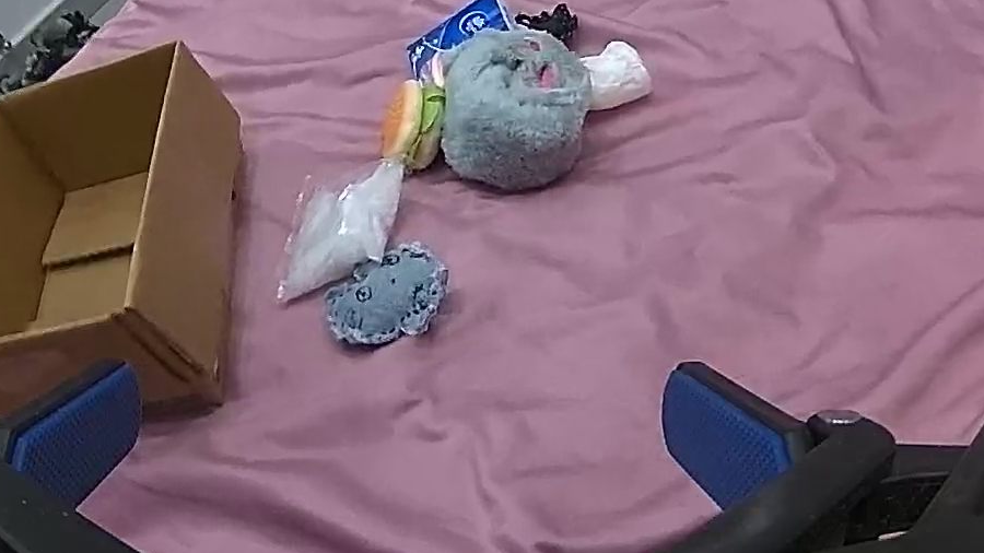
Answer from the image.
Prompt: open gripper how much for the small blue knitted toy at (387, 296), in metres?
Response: It measures about 0.066 metres.

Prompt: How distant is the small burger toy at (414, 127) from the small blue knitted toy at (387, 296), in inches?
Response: It's about 4.1 inches.

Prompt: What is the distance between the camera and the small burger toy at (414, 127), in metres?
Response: That's 0.462 metres.

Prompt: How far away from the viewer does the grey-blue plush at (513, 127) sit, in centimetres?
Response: About 41.3 centimetres from the camera.

